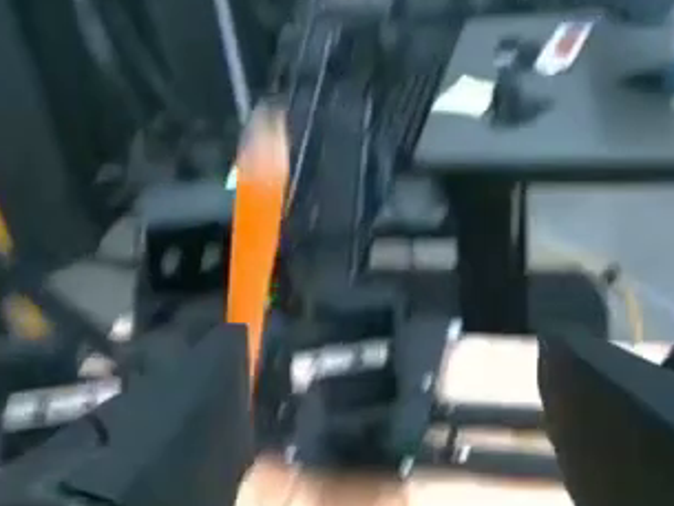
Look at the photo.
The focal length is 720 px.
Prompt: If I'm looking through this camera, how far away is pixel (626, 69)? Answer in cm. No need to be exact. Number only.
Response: 105

